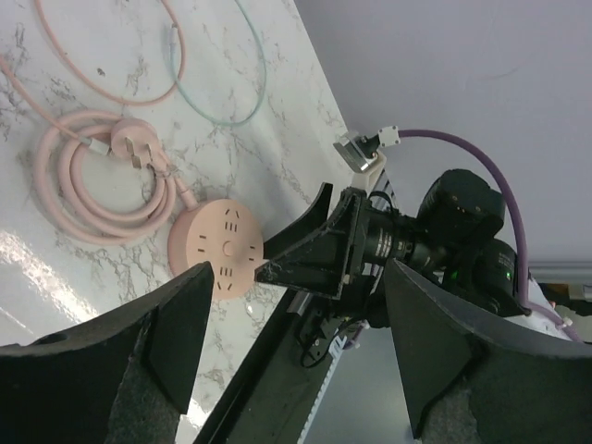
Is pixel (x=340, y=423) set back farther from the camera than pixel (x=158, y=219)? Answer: yes
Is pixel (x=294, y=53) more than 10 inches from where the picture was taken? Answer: yes
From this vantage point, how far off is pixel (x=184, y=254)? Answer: 12.9 inches
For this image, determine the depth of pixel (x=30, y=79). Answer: 10.3 inches
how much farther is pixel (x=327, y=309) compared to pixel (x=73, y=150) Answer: 9.8 inches
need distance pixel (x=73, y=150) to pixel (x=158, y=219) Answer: 3.4 inches
